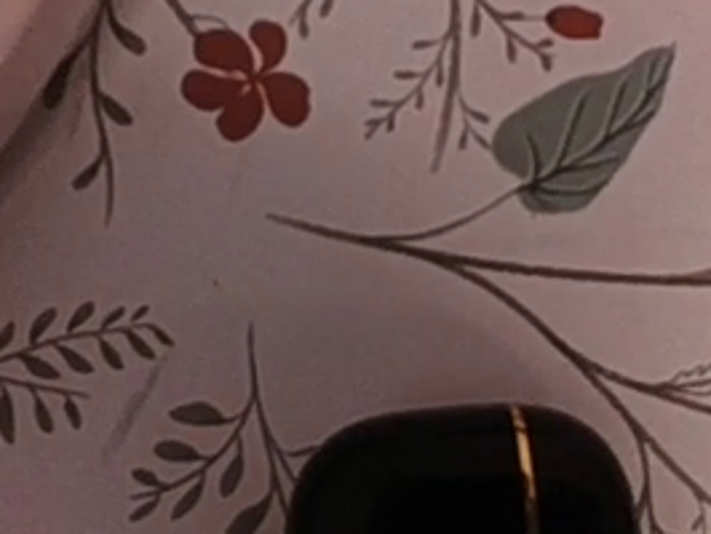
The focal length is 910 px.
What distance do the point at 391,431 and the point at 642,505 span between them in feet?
0.14

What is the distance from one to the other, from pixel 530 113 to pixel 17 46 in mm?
71

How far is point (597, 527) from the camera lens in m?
0.10

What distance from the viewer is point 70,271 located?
0.13 meters

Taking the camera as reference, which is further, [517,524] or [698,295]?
[698,295]

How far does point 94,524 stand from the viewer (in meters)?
0.12

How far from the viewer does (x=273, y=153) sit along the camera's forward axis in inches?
5.07

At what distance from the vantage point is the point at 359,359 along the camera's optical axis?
125 mm

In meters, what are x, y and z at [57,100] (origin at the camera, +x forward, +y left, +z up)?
(0.131, 0.045, 0.024)

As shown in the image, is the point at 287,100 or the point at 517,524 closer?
the point at 517,524

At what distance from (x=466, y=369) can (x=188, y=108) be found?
5.4 cm

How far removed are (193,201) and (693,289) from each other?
0.238 ft

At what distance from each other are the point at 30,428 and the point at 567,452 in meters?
0.07

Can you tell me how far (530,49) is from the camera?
129 millimetres

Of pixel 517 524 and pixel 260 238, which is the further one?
pixel 260 238

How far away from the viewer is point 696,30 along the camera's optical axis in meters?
0.13

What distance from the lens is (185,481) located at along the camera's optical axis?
124 millimetres

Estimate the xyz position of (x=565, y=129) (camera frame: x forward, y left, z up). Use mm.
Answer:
(128, -30, 20)

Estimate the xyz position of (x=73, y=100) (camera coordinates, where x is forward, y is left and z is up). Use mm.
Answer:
(131, 42, 24)

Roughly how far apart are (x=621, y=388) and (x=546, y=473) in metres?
0.03

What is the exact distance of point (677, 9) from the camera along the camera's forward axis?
129 mm
